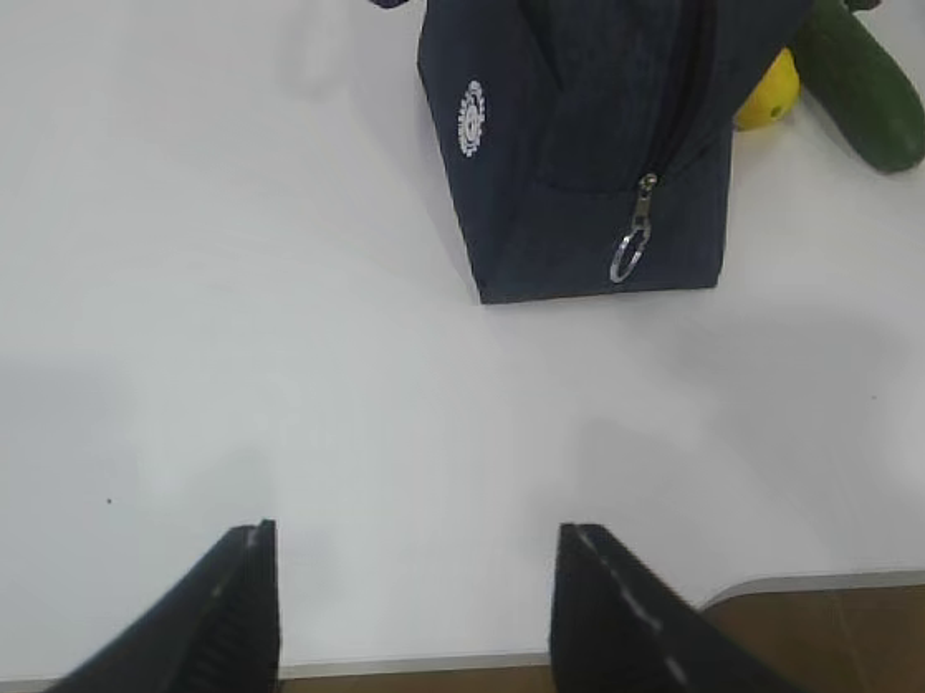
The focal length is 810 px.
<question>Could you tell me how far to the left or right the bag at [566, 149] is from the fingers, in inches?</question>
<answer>2.6in right</answer>
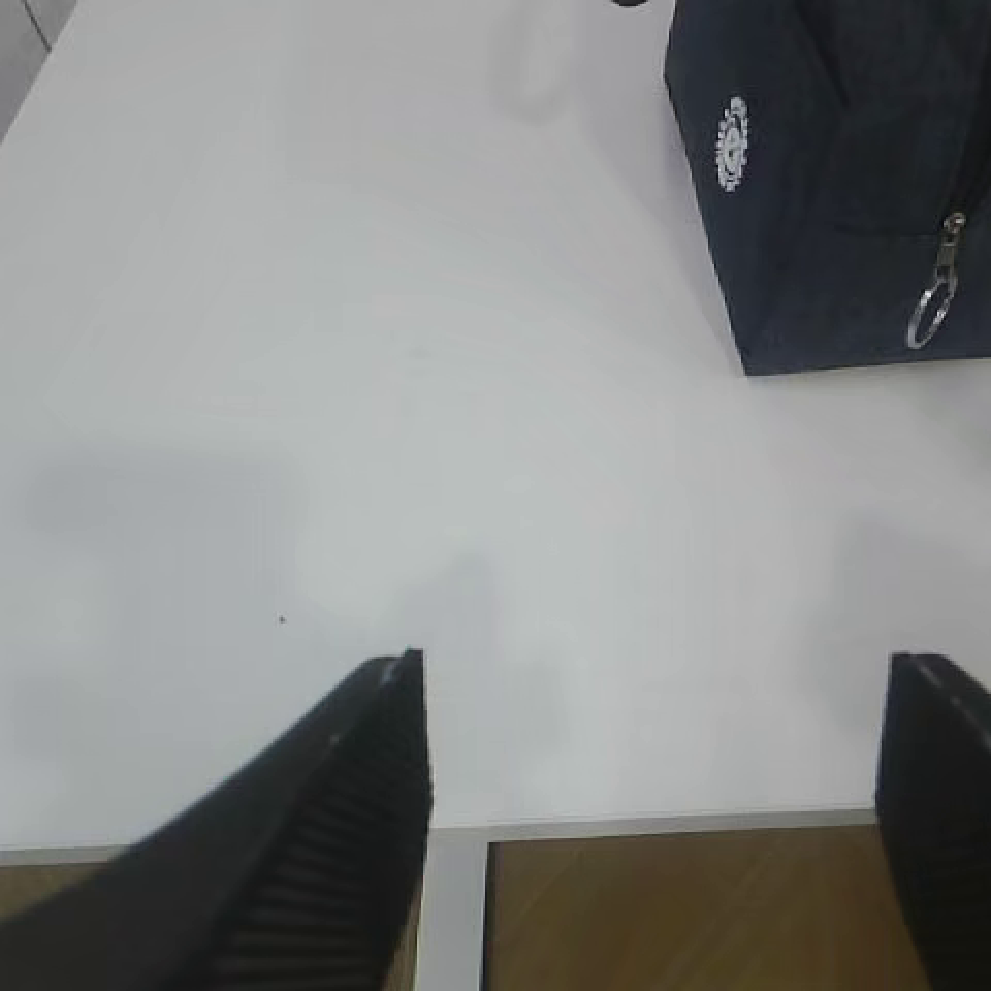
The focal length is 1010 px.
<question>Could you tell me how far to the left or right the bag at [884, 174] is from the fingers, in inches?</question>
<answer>3.1in right</answer>
